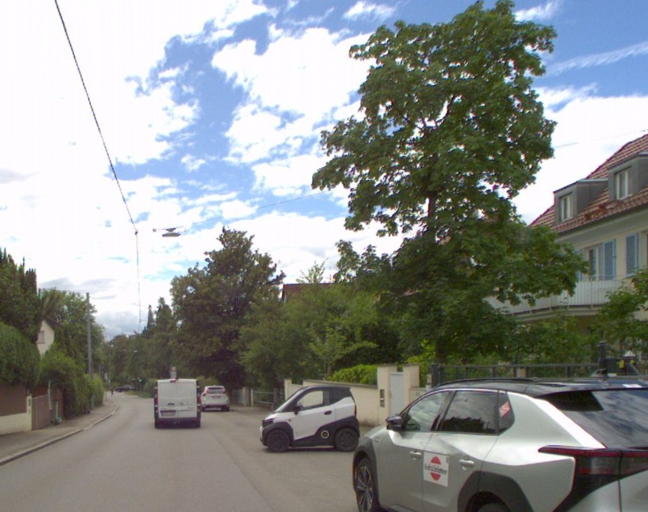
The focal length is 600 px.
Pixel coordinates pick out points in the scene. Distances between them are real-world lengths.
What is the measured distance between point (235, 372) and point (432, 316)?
34.9m

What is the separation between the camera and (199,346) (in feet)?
160

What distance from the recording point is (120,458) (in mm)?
12161

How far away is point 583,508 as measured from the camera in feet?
12.3

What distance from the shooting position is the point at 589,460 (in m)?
3.79

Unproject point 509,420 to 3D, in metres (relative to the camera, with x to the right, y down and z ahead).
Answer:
(1.26, 1.17, 4.63)

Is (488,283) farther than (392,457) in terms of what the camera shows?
Yes

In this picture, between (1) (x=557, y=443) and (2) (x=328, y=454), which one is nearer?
(1) (x=557, y=443)

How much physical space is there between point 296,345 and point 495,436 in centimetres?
2979

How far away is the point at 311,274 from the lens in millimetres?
36184

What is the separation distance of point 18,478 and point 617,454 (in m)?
9.47

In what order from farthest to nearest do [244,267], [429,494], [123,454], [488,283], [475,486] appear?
1. [244,267]
2. [488,283]
3. [123,454]
4. [429,494]
5. [475,486]

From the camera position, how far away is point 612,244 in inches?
977

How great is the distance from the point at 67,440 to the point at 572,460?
1791cm

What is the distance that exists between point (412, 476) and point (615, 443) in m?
2.24

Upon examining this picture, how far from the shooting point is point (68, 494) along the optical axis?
310 inches

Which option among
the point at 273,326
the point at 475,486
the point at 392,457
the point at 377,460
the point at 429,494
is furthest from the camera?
the point at 273,326

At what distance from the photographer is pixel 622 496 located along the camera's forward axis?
3.77m

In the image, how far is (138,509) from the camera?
695 centimetres

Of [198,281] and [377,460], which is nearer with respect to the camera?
[377,460]

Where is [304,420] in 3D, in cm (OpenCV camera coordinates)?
(-47, 376, 1413)

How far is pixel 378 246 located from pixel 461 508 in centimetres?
1557

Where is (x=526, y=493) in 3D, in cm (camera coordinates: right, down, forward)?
(124, 149, 406)
